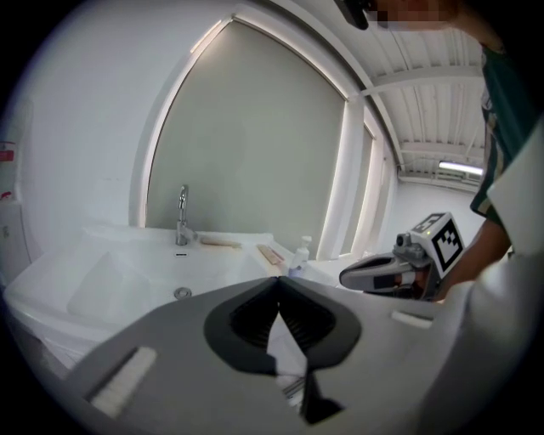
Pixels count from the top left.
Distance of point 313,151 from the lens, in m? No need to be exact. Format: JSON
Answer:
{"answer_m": 1.05}
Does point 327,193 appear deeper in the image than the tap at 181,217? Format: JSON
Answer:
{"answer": true}
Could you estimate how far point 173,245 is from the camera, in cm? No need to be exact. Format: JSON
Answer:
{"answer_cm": 45}
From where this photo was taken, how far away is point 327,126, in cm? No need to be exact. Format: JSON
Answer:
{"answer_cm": 109}
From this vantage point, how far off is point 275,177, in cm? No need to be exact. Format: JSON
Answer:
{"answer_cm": 91}
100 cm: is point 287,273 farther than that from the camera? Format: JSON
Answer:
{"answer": false}
